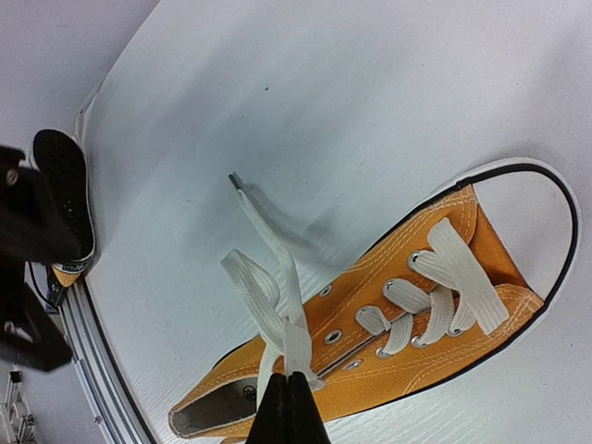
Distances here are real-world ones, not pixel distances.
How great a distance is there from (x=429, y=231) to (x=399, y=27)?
6.51 inches

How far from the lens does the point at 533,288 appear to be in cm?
10.9

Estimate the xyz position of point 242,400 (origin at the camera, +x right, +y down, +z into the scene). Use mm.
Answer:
(-25, 96, 154)

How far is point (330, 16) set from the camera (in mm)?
228

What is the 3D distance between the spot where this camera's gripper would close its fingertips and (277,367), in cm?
4.2

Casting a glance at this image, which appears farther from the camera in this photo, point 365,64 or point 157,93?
point 157,93

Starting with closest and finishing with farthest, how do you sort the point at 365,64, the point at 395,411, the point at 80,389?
the point at 395,411 < the point at 365,64 < the point at 80,389

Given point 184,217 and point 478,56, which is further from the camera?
point 184,217

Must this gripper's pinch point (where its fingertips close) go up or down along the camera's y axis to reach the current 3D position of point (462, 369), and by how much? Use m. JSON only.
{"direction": "down", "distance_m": 0.020}

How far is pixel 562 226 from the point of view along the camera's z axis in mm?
104

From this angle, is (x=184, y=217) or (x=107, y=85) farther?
(x=107, y=85)

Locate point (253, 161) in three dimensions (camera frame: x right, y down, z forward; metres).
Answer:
(-0.028, -0.048, 0.244)

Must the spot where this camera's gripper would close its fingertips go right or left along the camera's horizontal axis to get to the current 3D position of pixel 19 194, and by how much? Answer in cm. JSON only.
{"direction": "left", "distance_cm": 12.6}

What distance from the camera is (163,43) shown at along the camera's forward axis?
13.98 inches

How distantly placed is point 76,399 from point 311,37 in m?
0.544

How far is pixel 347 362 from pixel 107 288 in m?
0.316

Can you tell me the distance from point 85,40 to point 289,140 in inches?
16.96

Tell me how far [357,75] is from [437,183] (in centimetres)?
9.8

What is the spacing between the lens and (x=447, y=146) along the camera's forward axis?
6.79 inches

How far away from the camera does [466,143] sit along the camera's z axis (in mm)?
166

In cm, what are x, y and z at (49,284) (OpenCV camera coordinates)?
(-36.1, 9.3, 38.1)

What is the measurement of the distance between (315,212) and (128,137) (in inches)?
11.01

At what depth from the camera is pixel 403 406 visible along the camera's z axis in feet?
0.531

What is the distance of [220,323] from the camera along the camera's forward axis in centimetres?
23.9

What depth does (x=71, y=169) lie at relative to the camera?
0.375 meters

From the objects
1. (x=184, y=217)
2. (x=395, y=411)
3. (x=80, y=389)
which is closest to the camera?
(x=395, y=411)

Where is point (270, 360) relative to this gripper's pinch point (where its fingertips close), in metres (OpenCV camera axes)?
(-0.011, 0.010, 0.040)
